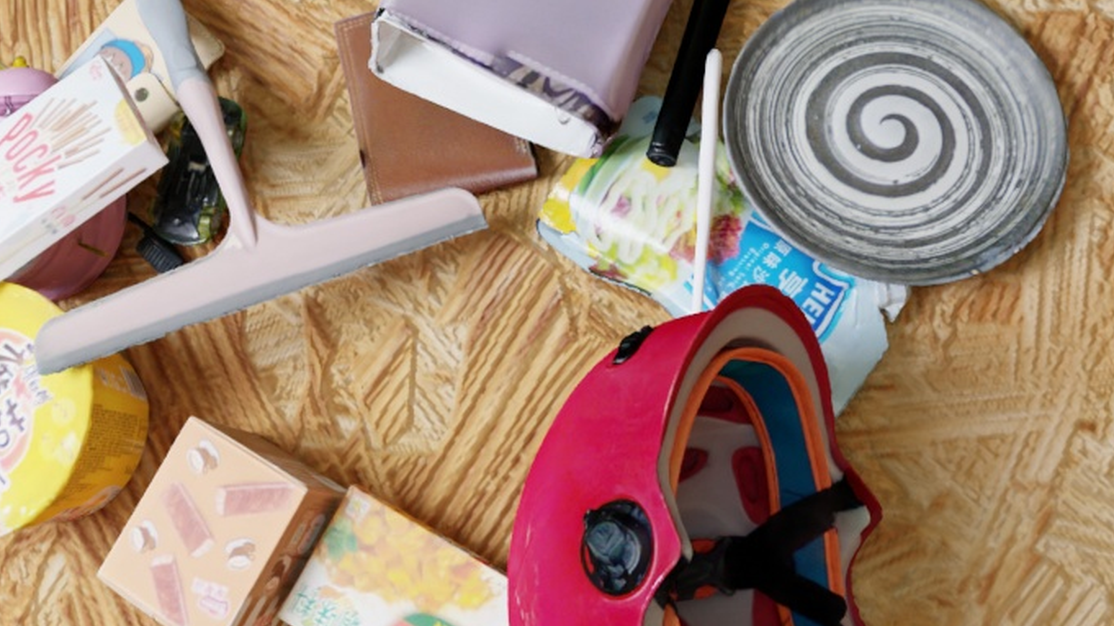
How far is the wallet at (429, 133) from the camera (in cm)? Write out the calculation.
Opposite edges: (368, 13), (406, 197)
Real size ≈ 11.0 cm
Size in the image = √((406 - 368)² + (197 - 13)²) = 188 px
Focal length ≈ 1500 px
Depth = focal length × real size / size in the image = 1500 × 11.0 / 188 = 87.8 cm
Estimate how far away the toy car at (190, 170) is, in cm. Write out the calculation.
Opposite edges: (220, 96), (186, 246)
Real size ≈ 9.2 cm
Size in the image = √((220 - 186)² + (246 - 96)²) = 154 px
Depth = focal length × real size / size in the image = 1500 × 9.2 / 154 = 89.6 cm
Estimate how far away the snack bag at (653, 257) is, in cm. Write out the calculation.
Opposite edges: (574, 160), (877, 363)
Real size ≈ 19.6 cm
Size in the image = √((877 - 574)² + (363 - 160)²) = 365 px
Depth = focal length × real size / size in the image = 1500 × 19.6 / 365 = 80.5 cm
